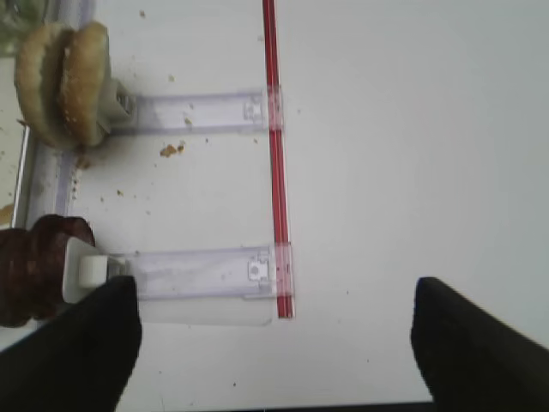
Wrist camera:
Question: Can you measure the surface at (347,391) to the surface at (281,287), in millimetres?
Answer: 78 millimetres

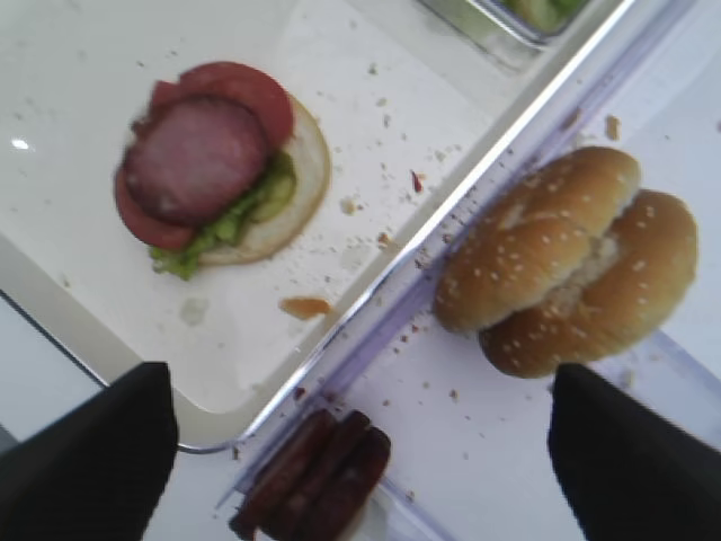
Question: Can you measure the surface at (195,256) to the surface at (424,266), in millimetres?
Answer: 103 millimetres

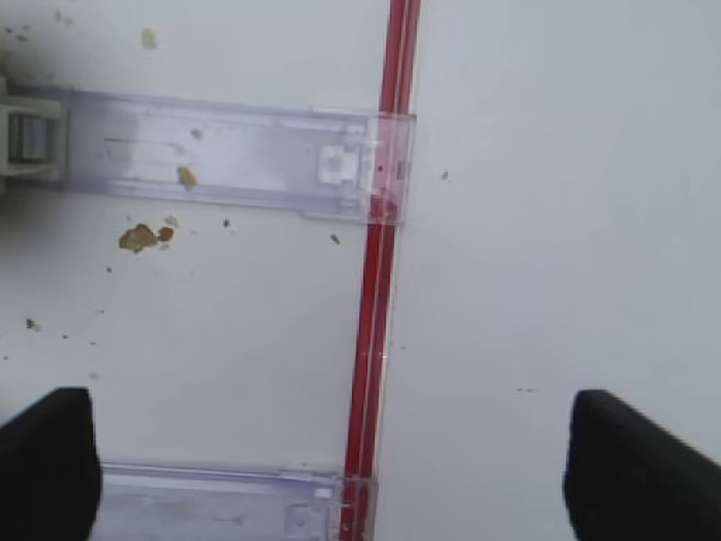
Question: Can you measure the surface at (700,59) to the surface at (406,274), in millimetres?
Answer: 123 millimetres

